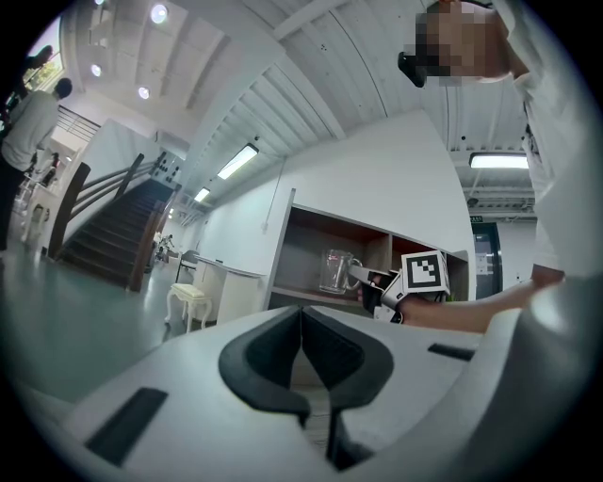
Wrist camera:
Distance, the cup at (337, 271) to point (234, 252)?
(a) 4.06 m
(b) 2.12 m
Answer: (b)
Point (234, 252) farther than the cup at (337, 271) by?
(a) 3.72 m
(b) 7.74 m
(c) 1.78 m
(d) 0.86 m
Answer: (c)
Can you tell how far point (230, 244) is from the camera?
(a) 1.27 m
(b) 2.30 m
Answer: (b)
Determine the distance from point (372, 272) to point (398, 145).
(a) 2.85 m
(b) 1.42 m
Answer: (b)
